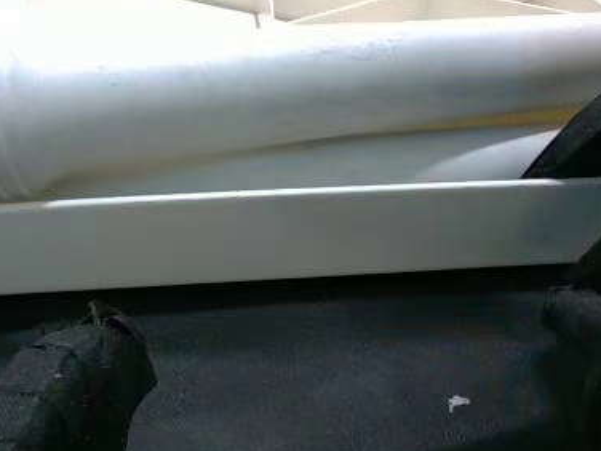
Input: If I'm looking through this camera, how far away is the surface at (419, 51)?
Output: 204 millimetres
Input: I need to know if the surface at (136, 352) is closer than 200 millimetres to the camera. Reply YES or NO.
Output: YES
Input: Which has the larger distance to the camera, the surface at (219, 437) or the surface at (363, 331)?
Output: The surface at (363, 331)
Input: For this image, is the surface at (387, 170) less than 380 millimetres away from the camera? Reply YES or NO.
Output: YES
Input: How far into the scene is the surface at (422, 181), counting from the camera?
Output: 209 millimetres
